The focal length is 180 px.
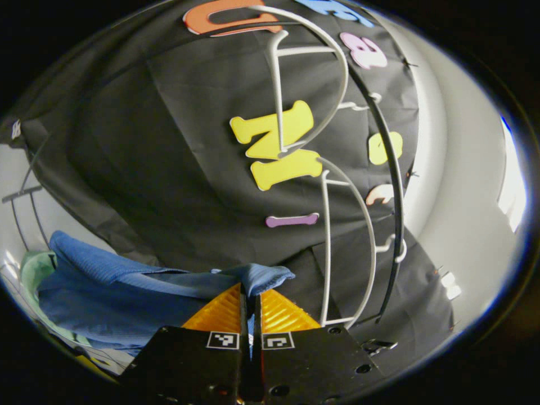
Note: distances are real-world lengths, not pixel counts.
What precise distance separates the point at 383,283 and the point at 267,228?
2.208 feet

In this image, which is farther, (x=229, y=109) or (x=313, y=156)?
(x=313, y=156)

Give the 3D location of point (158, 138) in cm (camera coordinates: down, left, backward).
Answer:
(-24.0, 35.2, -46.3)

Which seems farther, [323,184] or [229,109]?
[323,184]

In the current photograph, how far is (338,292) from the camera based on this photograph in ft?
2.424

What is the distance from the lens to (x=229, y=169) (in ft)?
2.012

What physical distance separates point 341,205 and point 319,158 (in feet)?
1.110

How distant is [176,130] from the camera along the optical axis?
47.0 centimetres

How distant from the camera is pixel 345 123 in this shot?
0.595 metres

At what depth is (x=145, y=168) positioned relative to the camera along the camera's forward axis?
512mm

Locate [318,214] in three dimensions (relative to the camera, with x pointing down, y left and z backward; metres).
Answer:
(0.066, -0.239, -0.858)

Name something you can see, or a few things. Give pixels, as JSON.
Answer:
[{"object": "blue garment", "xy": [108, 287]}, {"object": "black rail", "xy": [397, 185]}]

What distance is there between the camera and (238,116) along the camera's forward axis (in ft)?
1.655

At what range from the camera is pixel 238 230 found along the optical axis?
802 millimetres

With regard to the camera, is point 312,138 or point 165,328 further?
point 312,138

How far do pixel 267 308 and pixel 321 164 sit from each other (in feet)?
2.239

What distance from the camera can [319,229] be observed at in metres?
0.934

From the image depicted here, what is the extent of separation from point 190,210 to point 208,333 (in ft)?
2.218
